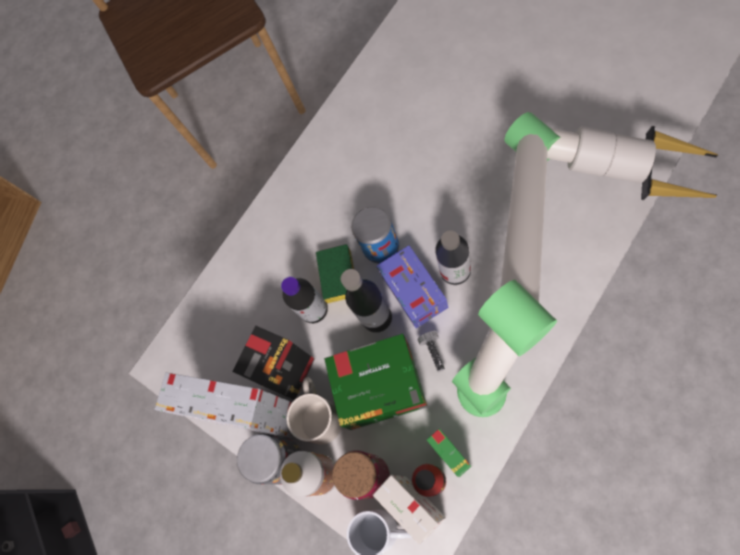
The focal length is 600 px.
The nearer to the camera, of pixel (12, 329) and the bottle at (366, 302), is the bottle at (366, 302).
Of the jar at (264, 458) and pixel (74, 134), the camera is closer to the jar at (264, 458).
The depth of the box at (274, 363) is 980 mm.
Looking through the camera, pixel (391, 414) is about 1038 mm away.
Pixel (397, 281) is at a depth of 1094 mm.
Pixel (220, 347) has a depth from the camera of 1181 mm.
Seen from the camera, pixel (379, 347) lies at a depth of 1036 mm.
